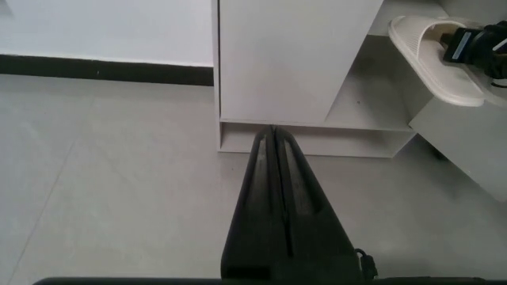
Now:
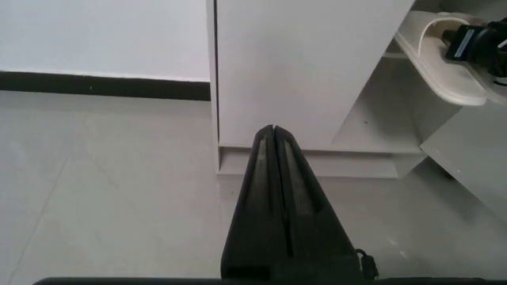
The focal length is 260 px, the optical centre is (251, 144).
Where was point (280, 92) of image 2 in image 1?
[278, 67]
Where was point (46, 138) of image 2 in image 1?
[56, 119]
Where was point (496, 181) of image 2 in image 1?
[476, 153]
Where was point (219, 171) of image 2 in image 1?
[221, 148]
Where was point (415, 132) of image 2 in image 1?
[405, 112]
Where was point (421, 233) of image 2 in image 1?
[410, 208]
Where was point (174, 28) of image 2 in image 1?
[178, 14]
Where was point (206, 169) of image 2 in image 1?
[208, 148]
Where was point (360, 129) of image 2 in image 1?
[353, 108]
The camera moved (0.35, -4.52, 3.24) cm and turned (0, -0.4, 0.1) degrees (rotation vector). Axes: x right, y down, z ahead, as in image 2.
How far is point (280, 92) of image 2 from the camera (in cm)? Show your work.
In image 1: (278, 67)
Lens distortion: small
With the camera's turn undone = (278, 67) rotated by (0, 0.4, -0.1) degrees = (280, 67)
Disparity in y = 67 - 92 = -25 px
Pixels from centre = 67 - 144 = -77 px
Depth = (focal length · move down - pixels from centre · move ahead) / disparity = (260 · (-4.52) - (-77) · 3.24) / (-25) = (-1175.2 - (-249.48)) / (-25) = -925.72 / (-25) = 37.0 cm
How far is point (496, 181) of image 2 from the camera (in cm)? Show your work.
In image 1: (476, 153)
Lens distortion: too large to triangulate
Depth ≈ 40.6 cm
